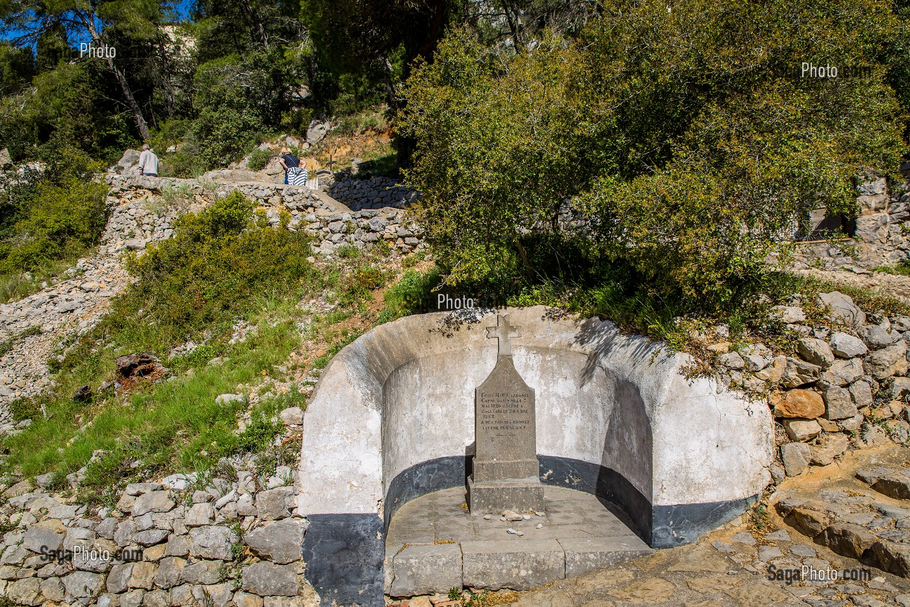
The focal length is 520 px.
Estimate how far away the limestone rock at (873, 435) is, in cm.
609.0
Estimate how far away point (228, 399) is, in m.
7.172
